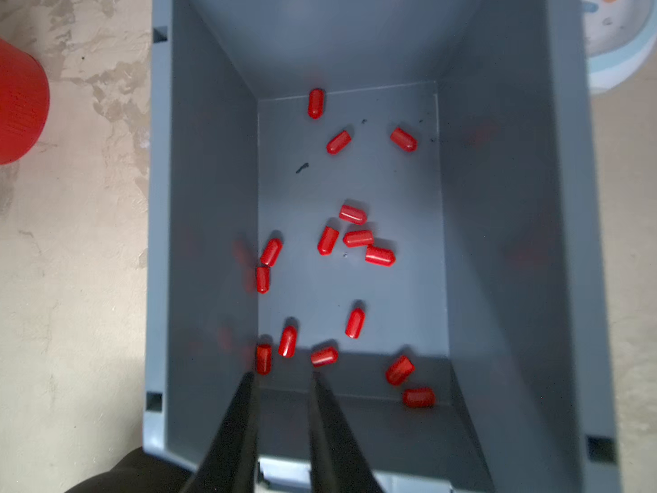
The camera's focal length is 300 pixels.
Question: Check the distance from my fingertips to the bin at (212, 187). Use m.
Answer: Roughly 0.102 m.

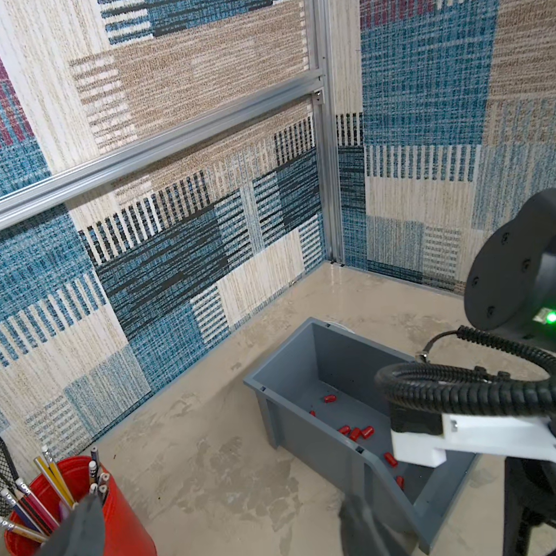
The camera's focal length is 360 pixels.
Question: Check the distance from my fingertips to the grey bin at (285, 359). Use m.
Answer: Roughly 0.445 m.

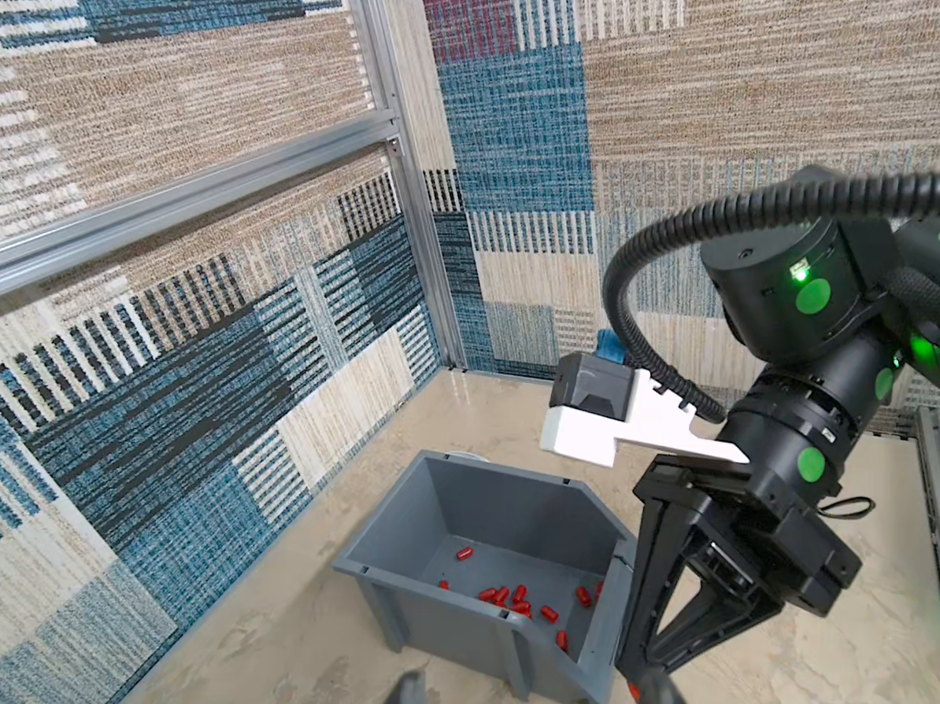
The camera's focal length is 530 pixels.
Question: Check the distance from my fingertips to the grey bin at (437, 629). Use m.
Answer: Roughly 0.413 m.

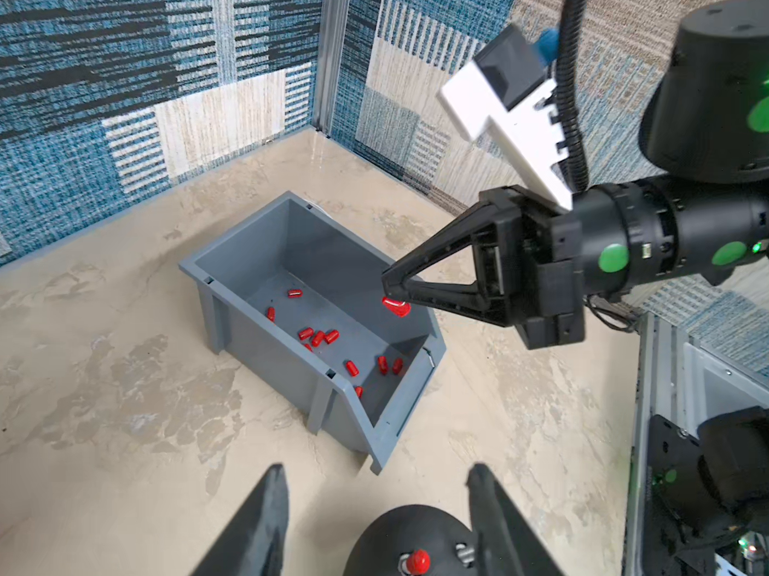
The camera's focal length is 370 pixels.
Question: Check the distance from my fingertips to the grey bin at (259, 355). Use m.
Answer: Roughly 0.295 m.

